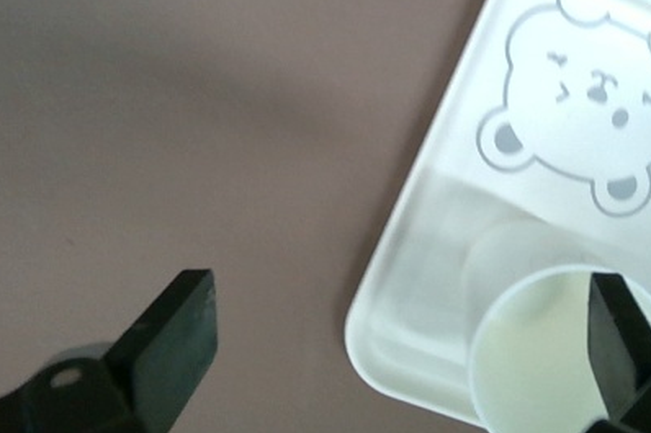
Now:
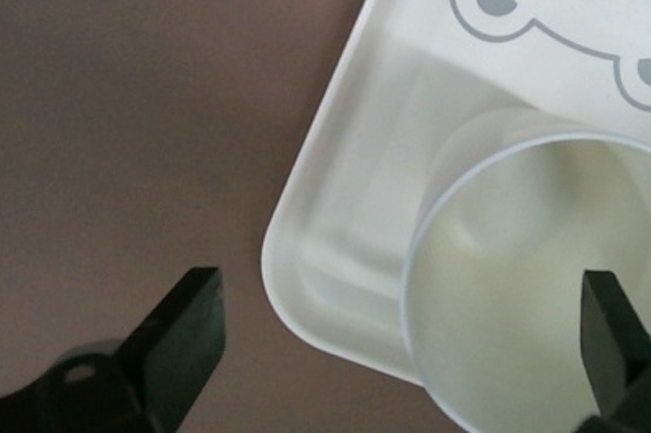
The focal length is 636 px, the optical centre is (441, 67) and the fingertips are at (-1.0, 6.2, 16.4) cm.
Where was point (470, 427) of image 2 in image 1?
out of view
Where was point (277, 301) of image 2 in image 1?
[356, 362]
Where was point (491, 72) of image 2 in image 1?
[506, 194]
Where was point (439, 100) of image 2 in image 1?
[469, 214]
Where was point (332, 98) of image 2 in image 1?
[398, 217]
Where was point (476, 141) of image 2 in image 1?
[498, 243]
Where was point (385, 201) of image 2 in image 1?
[430, 286]
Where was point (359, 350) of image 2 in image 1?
[413, 394]
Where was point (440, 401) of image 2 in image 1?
[493, 432]
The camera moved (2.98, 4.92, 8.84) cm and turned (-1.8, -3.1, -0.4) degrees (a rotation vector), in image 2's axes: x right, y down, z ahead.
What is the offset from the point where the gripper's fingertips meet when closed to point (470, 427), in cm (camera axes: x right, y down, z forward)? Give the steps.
In image 1: out of view, so can't triangulate
Estimated depth ≈ 15.0 cm
Right of the camera = (x − centre x) × depth ÷ focal length = (470 − 441) × 15.0 ÷ 636 = 0.7 cm
Down from the camera = (y − centre y) × depth ÷ focal length = (427 − 67) × 15.0 ÷ 636 = 8.5 cm
Offset = (right, down, depth) − fingertips = (0.7, 8.5, 15.0) − (-1.0, 6.2, 16.4) = (1.7, 2.3, -1.4) cm
Would the fingertips close on that exact spot? no
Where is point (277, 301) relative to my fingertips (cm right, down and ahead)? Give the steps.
In image 1: (356, 362)
Lens distortion: small
With the camera's turn undone = (356, 362) rotated by (1.8, 3.1, 0.4) degrees = (390, 336)
Disparity in x = 390 − 277 = 113 px
Pixels from centre = 390 − 441 = -51 px
Depth = (focal length × move right − pixels from centre × move ahead) ÷ disparity = (636 × 2.98 − (-51) × 8.84) ÷ 113 = (1895.28 − (-450.84)) ÷ 113 = 2346.12 ÷ 113 = 20.8 cm
Right of the camera = (x − centre x) × depth ÷ focal length = (277 − 441) × 20.8 ÷ 636 = -5.4 cm
Down from the camera = (y − centre y) × depth ÷ focal length = (301 − 67) × 20.8 ÷ 636 = 7.7 cm
Offset = (right, down, depth) − fingertips = (-5.4, 7.7, 20.8) − (-1.0, 6.2, 16.4) = (-4.4, 1.5, 4.4) cm
Would the fingertips close on that exact spot? no
